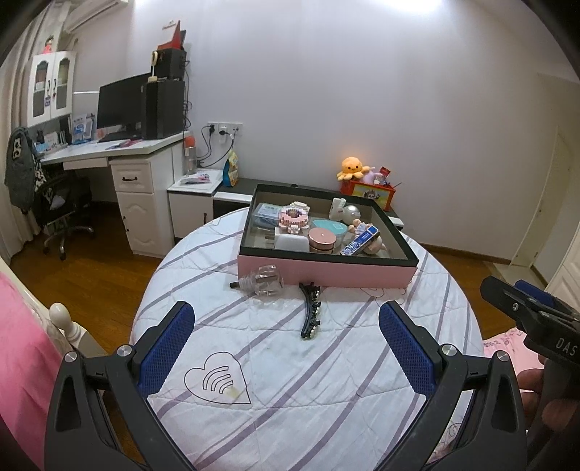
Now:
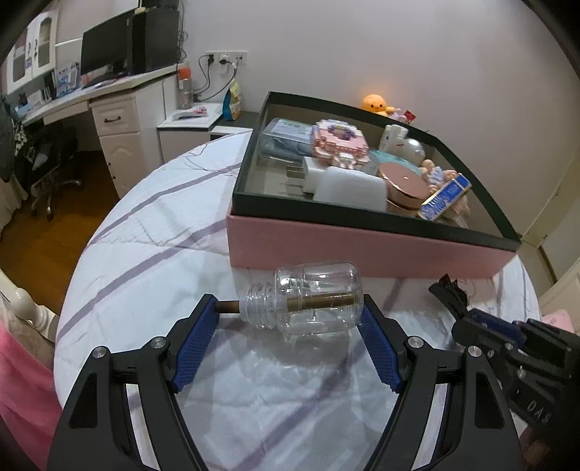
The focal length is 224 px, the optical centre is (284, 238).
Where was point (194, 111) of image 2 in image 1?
[199, 177]
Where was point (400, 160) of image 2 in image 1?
[332, 223]
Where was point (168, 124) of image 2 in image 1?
[176, 188]
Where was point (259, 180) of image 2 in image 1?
[251, 240]
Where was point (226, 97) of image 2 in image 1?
[225, 166]
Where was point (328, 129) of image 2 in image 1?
[286, 212]
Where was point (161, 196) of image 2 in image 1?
[200, 247]
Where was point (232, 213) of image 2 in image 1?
[240, 254]
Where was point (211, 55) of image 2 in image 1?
[212, 126]
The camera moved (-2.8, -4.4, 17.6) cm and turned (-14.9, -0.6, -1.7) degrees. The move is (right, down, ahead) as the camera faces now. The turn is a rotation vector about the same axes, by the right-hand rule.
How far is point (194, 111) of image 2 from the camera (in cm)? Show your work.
Same point in image 1: (199, 177)
Lens distortion: too large to triangulate
Depth by eye ≈ 97.5 cm
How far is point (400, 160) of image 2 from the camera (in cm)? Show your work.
Same point in image 1: (332, 223)
Lens distortion: too large to triangulate
Depth by eye ≈ 21.1 cm
